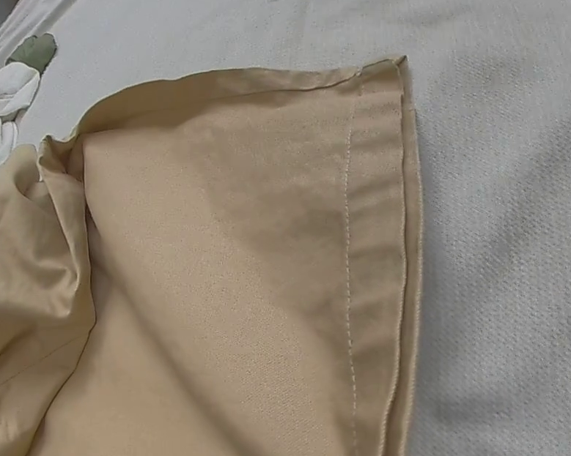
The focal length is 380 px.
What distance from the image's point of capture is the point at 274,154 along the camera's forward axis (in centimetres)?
17.1

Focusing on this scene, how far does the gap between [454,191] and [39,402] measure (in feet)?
0.747

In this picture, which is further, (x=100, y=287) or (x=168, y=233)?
(x=100, y=287)

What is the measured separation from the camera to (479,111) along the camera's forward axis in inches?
6.00

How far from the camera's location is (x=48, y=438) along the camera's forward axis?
0.174 meters

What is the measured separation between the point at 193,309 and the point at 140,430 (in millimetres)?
64

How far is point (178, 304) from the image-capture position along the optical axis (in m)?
0.146

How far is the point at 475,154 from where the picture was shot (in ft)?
0.469

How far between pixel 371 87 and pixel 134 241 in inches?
4.96

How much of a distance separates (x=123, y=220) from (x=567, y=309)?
0.186 m

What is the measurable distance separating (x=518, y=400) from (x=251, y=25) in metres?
0.282

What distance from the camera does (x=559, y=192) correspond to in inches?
4.76

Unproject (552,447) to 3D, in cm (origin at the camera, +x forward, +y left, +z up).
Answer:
(8.4, -8.1, -6.3)

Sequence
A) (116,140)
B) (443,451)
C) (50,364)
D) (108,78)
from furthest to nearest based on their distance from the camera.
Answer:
(108,78), (116,140), (50,364), (443,451)

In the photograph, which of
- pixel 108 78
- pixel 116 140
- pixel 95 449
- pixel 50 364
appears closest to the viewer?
pixel 95 449

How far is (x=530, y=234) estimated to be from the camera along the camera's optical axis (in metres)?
0.119

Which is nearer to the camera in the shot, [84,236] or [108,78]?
[84,236]

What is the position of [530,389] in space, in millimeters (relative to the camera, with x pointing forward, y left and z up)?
(95, -77, -47)

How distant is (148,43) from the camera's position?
1.127 ft

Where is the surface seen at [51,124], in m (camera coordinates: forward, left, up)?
(0.380, 0.236, 0.117)

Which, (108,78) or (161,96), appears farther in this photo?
(108,78)

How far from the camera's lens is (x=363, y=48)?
20.7 cm

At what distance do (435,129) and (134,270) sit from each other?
0.139 meters
